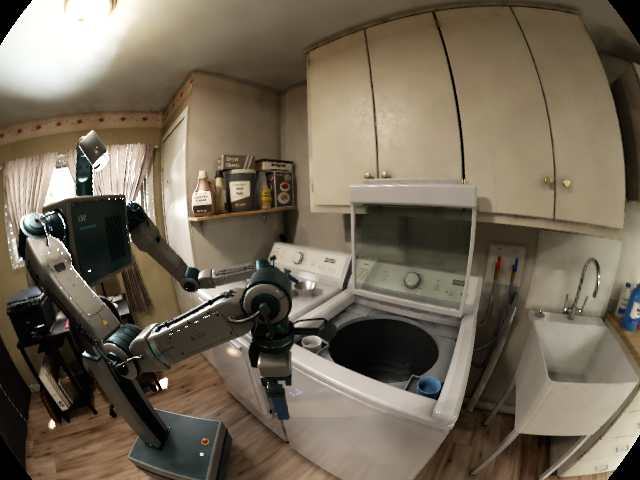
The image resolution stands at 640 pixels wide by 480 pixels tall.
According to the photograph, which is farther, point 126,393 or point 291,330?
point 126,393

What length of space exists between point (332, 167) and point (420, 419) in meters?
1.104

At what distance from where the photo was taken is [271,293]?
28.3cm

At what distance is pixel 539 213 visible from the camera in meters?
0.554

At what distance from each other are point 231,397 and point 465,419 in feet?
5.671

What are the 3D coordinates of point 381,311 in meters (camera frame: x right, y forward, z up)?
(0.304, 1.051, -0.354)

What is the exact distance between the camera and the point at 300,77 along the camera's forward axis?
4.729 feet

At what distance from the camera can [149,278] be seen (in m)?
1.701

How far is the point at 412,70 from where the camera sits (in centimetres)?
74.3

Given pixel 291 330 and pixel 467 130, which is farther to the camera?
pixel 467 130

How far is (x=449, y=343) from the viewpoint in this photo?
2.392 feet

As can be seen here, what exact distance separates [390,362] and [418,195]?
889 mm

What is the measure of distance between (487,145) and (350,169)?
2.097 ft

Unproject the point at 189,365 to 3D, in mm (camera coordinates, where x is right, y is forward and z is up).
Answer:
(-1223, 1641, -1176)

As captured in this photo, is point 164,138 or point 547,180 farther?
point 164,138

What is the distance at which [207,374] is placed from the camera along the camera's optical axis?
1569 millimetres

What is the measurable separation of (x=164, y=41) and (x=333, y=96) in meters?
1.045

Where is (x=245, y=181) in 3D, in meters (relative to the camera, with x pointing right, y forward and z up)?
(-0.482, 1.374, 0.378)

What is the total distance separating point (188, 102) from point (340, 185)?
1.188m

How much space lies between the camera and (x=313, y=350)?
748 millimetres

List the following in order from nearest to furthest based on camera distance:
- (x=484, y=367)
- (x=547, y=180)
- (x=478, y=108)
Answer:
(x=547, y=180), (x=478, y=108), (x=484, y=367)

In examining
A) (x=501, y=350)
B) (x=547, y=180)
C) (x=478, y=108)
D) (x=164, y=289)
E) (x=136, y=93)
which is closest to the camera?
(x=547, y=180)

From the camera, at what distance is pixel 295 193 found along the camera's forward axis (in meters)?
1.780
